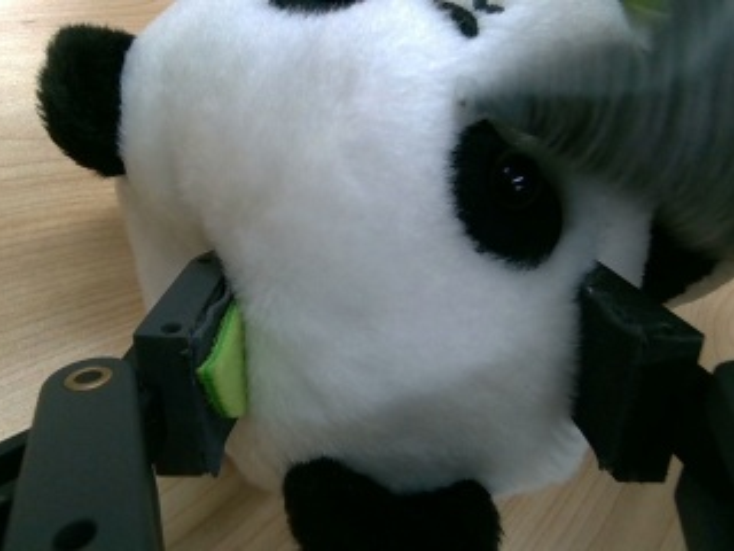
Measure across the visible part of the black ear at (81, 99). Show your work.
True size ≈ 1.9 cm
Edges: (39, 97), (120, 102)
Apparent size = √((120 - 39)² + (102 - 97)²) = 81 px
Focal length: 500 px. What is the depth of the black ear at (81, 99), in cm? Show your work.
Depth = focal length × true size / apparent size = 500 × 1.9 / 81 = 11.7 cm
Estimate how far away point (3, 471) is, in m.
0.066
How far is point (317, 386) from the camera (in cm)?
7.8
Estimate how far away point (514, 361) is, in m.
0.088
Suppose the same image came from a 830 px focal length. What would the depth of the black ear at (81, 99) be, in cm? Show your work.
Depth = focal length × true size / apparent size = 830 × 1.9 / 81 = 19.5 cm
